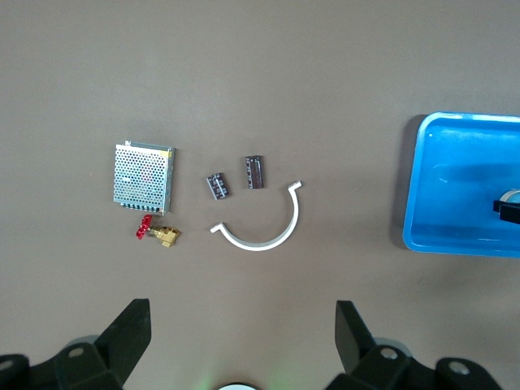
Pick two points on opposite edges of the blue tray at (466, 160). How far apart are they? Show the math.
Physical size: about 26.2 cm
Edge pixels: (461, 253), (468, 113)
Apparent size = sqrt((468 - 461)^2 + (253 - 113)^2) = 140 px
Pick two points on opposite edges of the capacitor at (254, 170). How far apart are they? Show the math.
Physical size: about 6.1 cm
Edge pixels: (253, 156), (256, 188)
Apparent size = sqrt((256 - 253)^2 + (188 - 156)^2) = 32 px
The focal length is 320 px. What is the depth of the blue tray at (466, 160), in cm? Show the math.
Distance = focal length * physical size / apparent size = 320 * 26.2 / 140 = 59.9 cm
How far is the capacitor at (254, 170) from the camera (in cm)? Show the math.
Distance = focal length * physical size / apparent size = 320 * 6.1 / 32 = 61.0 cm
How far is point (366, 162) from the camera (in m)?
0.61
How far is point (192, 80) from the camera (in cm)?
58.7
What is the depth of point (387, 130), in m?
0.59
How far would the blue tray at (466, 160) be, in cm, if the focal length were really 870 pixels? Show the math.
Distance = focal length * physical size / apparent size = 870 * 26.2 / 140 = 162.8 cm
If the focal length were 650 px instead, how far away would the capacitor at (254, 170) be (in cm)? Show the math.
Distance = focal length * physical size / apparent size = 650 * 6.1 / 32 = 123.9 cm
